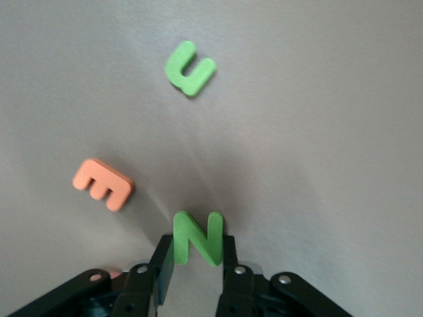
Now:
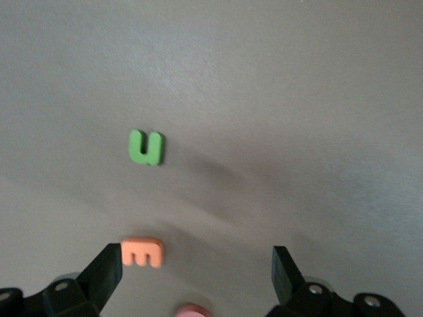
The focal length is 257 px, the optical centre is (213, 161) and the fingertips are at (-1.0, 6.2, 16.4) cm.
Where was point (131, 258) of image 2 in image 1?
[87, 183]
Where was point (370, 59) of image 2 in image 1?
out of view
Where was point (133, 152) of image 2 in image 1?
[172, 65]
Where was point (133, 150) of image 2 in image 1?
[172, 64]
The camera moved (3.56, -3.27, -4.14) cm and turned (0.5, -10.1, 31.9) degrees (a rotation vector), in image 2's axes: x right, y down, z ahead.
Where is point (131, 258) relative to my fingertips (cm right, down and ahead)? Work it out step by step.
Same point in image 1: (87, 183)
Lens distortion: small
Corrected for the turn = (87, 183) rotated by (-0.5, 10.1, -31.9) degrees = (166, 232)
Parallax in x = 166 − 131 = 35 px
Pixels from centre = 166 − 213 = -47 px
Depth = (focal length × move right − pixels from centre × move ahead) ÷ parallax = (257 × 3.56 − (-47) × (-4.14)) ÷ 35 = (914.92 − 194.58) ÷ 35 = 720.34 ÷ 35 = 20.6 cm
Right of the camera ≈ -6.7 cm
Down from the camera ≈ 7.9 cm
From the fingertips = (right, down, depth) − fingertips = (-6.7, 7.9, 20.6) − (-1.0, 6.2, 16.4) = (-5.7, 1.7, 4.2) cm
Between the fingers? no
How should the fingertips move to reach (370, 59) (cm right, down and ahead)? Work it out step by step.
Same point in image 1: out of view, so can't triangulate
Depth ≈ 16.8 cm
Right of the camera ≈ 10.4 cm
Down from the camera ≈ -6.8 cm
From the fingertips = (right, down, depth) − fingertips = (10.4, -6.8, 16.8) − (-1.0, 6.2, 16.4) = (11.4, -13.0, 0.4) cm
Between the fingers? no
